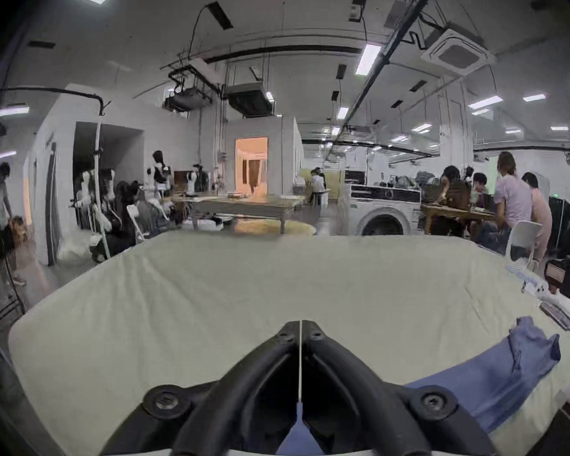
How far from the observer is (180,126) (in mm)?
4693

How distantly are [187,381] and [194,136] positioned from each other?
659.0cm

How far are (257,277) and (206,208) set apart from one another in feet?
3.085

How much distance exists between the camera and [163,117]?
3975 mm

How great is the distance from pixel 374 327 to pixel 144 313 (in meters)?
0.497

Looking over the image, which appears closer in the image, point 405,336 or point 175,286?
point 405,336

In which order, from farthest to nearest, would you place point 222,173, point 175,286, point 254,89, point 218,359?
point 222,173 → point 254,89 → point 175,286 → point 218,359

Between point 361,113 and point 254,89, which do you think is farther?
point 361,113

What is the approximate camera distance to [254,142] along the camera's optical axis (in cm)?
600.7

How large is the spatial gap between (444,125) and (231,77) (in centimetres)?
723.6

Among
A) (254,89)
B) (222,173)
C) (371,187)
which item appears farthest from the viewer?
(222,173)

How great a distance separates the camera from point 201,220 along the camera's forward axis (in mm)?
2772

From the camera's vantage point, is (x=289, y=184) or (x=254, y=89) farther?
(x=289, y=184)

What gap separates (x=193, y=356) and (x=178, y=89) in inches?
236.98

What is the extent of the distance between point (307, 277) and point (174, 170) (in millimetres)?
5458

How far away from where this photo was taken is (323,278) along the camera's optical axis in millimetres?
532

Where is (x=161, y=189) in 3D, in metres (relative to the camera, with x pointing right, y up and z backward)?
(-2.255, 0.716, -3.031)

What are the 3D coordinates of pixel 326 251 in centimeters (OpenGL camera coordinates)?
(16.7, -9.6, -76.5)

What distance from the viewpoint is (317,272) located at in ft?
1.897

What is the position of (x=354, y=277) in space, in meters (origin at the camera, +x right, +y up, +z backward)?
(0.206, -0.147, -0.530)

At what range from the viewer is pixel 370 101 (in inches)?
268.65

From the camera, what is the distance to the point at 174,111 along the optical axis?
182.34 inches

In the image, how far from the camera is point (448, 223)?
168.6 centimetres
